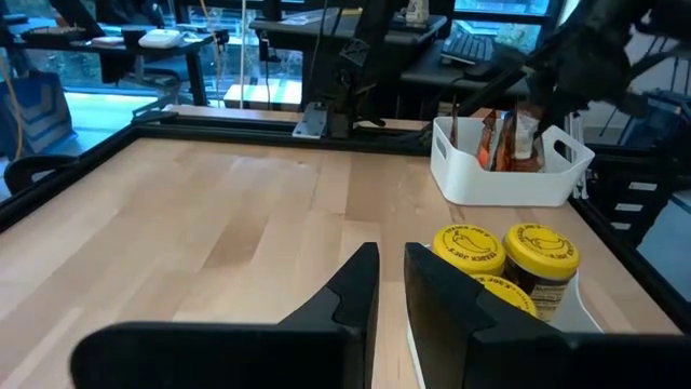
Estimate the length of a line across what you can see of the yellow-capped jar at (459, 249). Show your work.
Physical size ≈ 4.7 cm
Opposite edges: (433, 248), (504, 251)
Size in pixels = √((504 - 433)² + (251 - 248)²) = 71 px
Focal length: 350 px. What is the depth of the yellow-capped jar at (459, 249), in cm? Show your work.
Depth = focal length × physical size / size in pixels = 350 × 4.7 / 71 = 23.2 cm
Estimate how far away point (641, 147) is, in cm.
64.7
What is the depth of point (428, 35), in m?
0.956
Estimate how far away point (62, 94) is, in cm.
243.9
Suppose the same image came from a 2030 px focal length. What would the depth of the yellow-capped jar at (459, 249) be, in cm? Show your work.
Depth = focal length × physical size / size in pixels = 2030 × 4.7 / 71 = 134.4 cm
